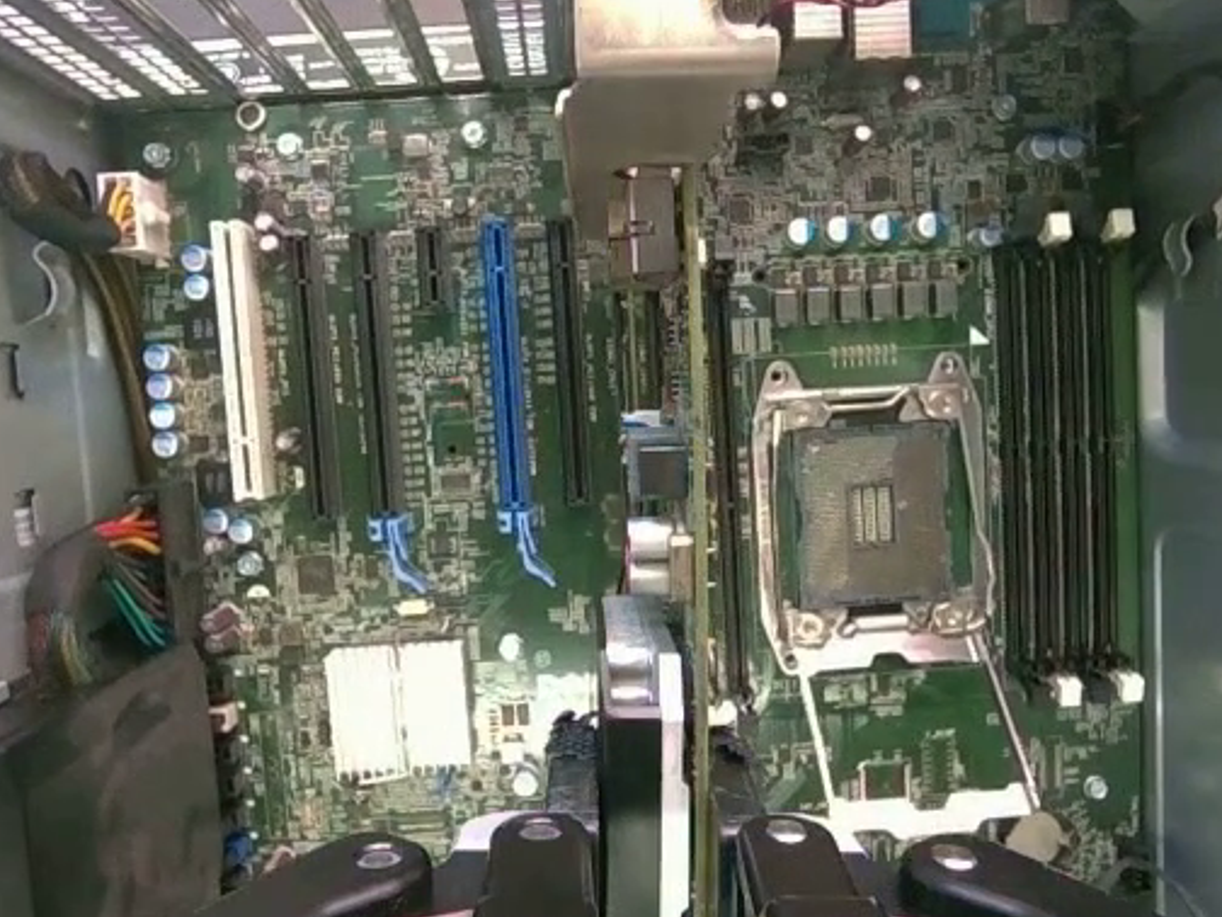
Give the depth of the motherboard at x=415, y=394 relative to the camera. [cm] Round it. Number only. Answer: 31
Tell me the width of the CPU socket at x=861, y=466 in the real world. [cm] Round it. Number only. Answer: 8
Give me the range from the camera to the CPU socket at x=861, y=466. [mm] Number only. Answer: 311
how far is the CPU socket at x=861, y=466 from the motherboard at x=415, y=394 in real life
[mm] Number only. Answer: 146
